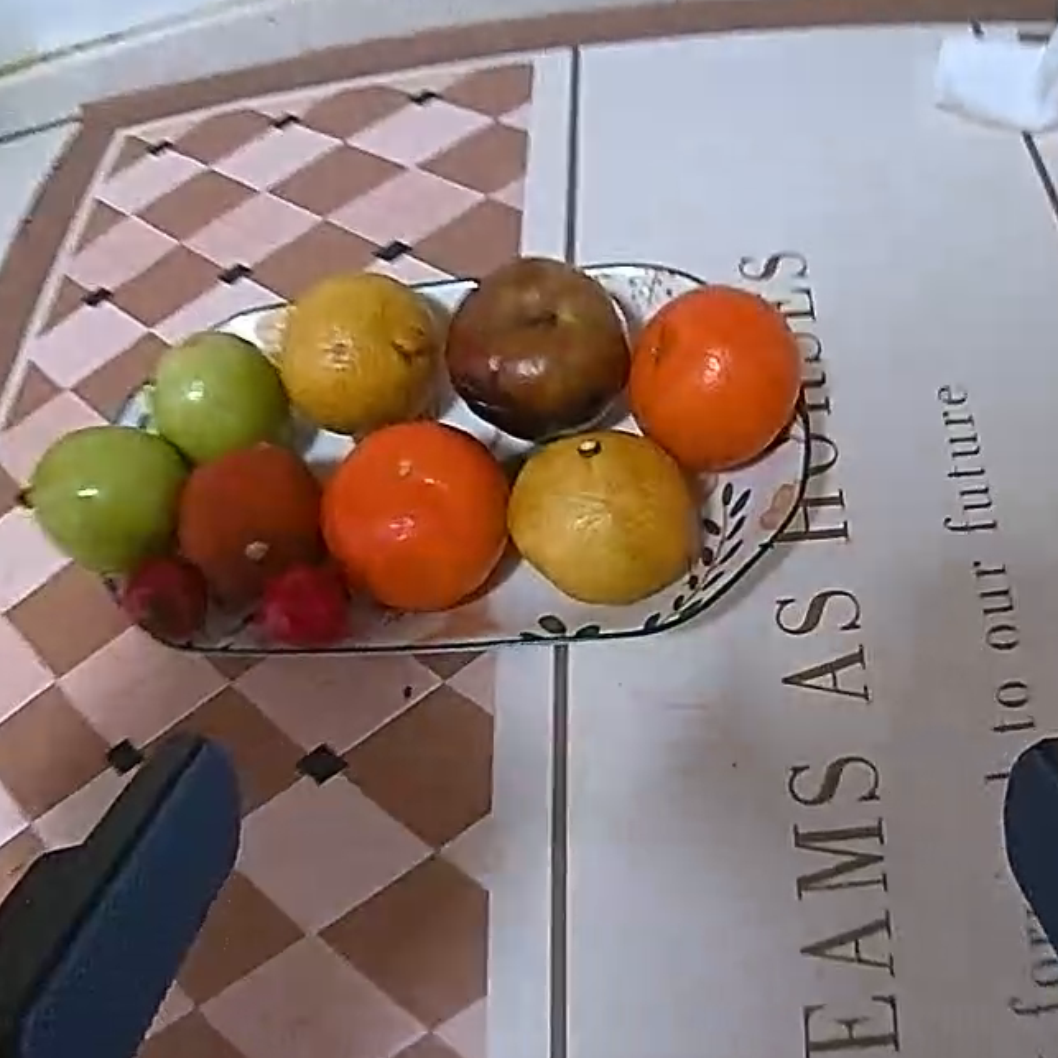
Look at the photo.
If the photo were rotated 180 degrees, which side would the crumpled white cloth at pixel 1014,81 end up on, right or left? left
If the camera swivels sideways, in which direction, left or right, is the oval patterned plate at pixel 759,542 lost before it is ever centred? left
